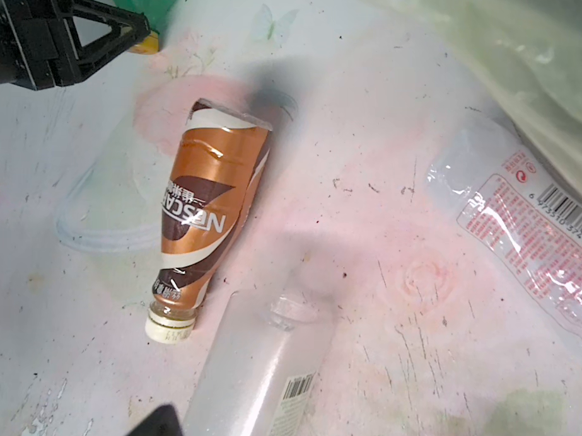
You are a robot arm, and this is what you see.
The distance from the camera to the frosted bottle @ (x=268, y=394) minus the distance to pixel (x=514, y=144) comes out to 73 mm.
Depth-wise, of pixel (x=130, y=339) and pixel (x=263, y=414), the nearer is pixel (x=263, y=414).
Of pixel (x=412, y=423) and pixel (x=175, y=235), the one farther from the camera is pixel (x=175, y=235).
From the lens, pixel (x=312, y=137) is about 330 mm away.
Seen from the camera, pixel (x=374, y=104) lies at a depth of 305 mm.
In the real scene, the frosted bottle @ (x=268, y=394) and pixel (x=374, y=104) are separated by 192 mm, point to point.
